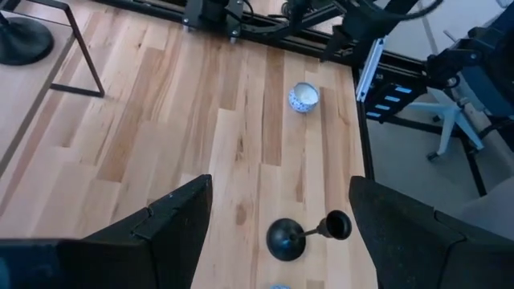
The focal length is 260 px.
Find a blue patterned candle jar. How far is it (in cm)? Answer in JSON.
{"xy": [303, 95], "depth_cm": 55.1}
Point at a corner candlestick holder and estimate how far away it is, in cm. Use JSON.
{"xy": [286, 235], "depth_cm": 42.5}
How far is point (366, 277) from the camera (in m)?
0.453
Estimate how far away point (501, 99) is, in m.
1.487
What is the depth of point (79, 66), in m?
0.481
